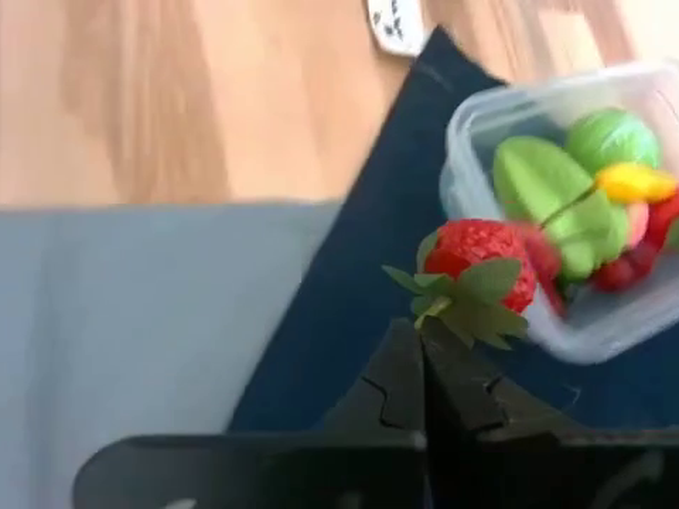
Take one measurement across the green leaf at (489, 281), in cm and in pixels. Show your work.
Physical size: about 1.2 cm
Edge pixels: (489, 260), (489, 301)
Size in the image = 301 - 260 = 41 px
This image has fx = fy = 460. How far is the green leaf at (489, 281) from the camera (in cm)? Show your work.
Distance = focal length * physical size / size in the image = 460 * 1.2 / 41 = 13.5 cm
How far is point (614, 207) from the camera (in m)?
0.217
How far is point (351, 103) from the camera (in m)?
0.244
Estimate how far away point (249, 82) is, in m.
0.230
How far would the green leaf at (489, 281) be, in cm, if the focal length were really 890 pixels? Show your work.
Distance = focal length * physical size / size in the image = 890 * 1.2 / 41 = 26.0 cm
